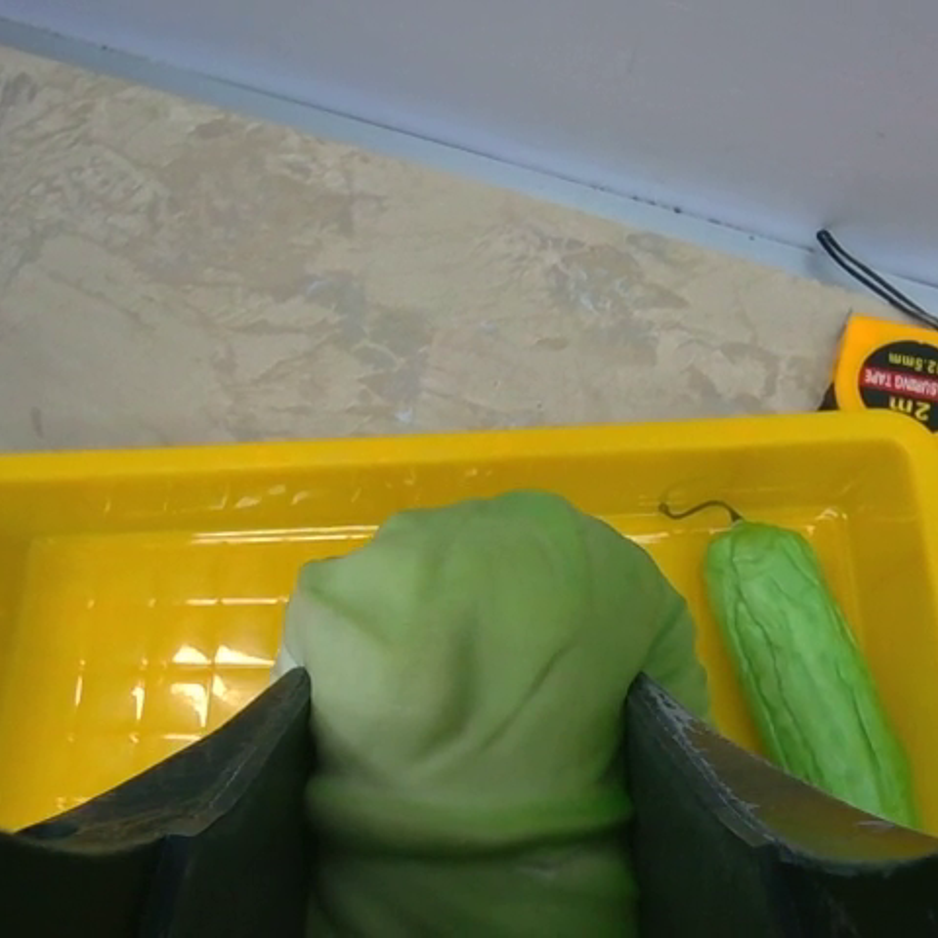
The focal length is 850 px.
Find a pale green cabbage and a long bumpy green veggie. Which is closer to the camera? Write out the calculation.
Pale green cabbage: pixel (485, 606), depth ~ 12.3 cm
Long bumpy green veggie: pixel (800, 655), depth ~ 27.3 cm
Compare the depths: 12.3 < 27.3
Closer to the camera: pale green cabbage
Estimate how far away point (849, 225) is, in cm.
36.6
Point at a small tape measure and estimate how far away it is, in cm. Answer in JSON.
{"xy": [911, 382], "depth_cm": 32.5}
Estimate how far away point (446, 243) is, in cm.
39.7
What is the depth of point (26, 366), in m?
0.403
